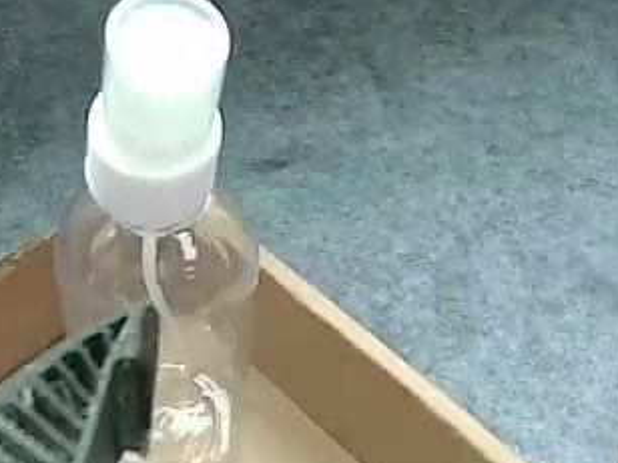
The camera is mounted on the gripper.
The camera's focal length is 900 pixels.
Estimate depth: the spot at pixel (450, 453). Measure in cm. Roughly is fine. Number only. 22
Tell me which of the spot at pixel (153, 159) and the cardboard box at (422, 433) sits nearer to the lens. spot at pixel (153, 159)
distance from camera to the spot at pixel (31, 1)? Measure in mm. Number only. 358
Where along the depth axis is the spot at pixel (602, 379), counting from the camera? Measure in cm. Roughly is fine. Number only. 28
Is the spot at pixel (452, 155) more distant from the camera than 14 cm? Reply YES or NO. YES
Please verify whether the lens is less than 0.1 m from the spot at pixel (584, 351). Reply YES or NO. NO
